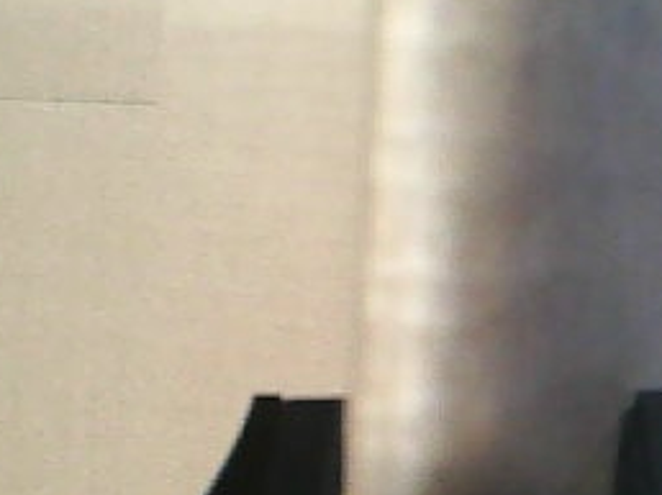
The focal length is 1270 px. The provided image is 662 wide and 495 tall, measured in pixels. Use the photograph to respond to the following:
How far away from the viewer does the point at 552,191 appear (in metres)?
0.092

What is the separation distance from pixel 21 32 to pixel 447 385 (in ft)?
0.970

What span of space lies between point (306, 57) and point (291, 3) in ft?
0.047

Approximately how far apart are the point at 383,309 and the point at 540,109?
1.8 cm

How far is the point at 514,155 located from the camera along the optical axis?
8.5 centimetres

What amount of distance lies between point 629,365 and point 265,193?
220mm

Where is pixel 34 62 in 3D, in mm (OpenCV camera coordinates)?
(-79, -50, 354)

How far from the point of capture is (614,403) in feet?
0.351

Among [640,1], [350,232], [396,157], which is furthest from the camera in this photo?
[350,232]

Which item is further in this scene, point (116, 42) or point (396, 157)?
point (116, 42)

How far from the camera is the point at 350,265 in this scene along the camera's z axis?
12.61 inches

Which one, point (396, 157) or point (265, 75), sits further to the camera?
point (265, 75)

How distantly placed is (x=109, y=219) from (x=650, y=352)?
0.235 metres

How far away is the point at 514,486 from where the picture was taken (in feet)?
0.284

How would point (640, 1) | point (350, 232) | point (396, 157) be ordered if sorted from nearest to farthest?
1. point (396, 157)
2. point (640, 1)
3. point (350, 232)

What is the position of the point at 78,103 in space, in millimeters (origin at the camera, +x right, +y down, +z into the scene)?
(-67, -39, 351)

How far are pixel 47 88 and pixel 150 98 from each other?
0.031 m

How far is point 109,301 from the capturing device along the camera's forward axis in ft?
1.139

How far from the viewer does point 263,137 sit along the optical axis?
0.329 meters

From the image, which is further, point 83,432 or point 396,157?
point 83,432

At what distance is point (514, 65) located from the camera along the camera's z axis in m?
0.084

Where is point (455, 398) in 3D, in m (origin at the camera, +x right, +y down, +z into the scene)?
(0.008, 0.010, 0.082)

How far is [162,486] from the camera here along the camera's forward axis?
343mm
